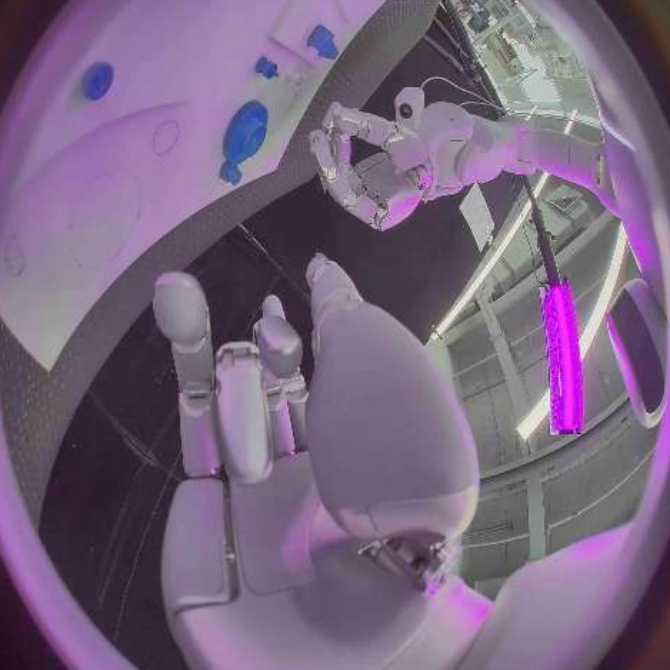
Pixel (259, 232) has a depth from the camera of 81 centimeters.
From where the picture was taken, pixel (177, 265) is about 20 centimeters away.
The depth of pixel (469, 359) is 254 centimeters.
The straight-line distance between pixel (177, 265) and pixel (399, 265) is 97 centimeters.
The distance of pixel (246, 279) from pixel (469, 359) is about 305 centimeters.
Comparing pixel (246, 279) with pixel (206, 199), the nearer to the camera is pixel (206, 199).
The estimated distance from pixel (206, 199) to pixel (497, 276) is 370 centimeters.
Between pixel (399, 265) and pixel (497, 276), the lens is nearest to pixel (399, 265).
